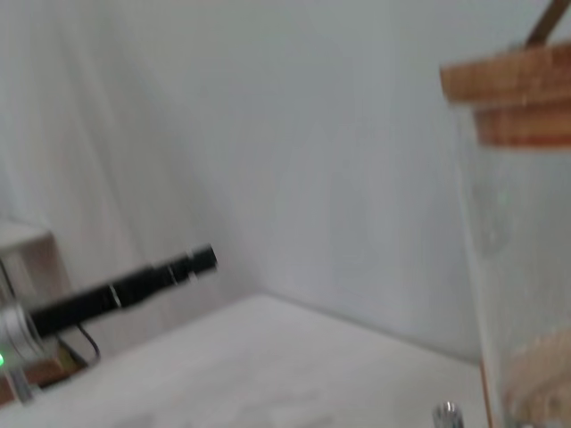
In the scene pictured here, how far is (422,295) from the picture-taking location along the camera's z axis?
23.65 inches

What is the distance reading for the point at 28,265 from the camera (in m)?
2.159

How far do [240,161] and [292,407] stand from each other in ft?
1.237

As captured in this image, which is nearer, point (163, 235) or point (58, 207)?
point (163, 235)

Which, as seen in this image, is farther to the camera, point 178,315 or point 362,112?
point 178,315

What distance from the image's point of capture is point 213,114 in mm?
819

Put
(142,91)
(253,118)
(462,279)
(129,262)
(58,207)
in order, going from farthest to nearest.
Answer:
(58,207)
(129,262)
(142,91)
(253,118)
(462,279)

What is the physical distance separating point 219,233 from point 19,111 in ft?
3.397

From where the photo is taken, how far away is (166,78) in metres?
0.897

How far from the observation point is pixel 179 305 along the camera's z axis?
113.6cm

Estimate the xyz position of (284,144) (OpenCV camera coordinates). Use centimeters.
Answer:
(-1.0, -9.3, 70.9)

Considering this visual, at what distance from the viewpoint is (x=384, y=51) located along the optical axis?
21.33 inches

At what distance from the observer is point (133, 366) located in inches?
28.30

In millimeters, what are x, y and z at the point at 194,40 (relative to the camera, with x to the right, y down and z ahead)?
(-142, -258, 800)

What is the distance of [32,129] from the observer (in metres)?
1.576

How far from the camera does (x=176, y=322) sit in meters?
1.177

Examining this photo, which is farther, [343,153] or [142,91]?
[142,91]

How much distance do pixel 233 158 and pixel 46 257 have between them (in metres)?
1.348

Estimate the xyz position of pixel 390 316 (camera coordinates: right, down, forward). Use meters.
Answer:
(0.119, 0.123, 0.652)

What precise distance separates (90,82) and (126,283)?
0.783 m

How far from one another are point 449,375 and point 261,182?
36.5cm

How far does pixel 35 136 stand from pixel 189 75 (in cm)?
93.7

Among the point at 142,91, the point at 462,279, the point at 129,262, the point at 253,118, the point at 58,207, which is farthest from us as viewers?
the point at 58,207
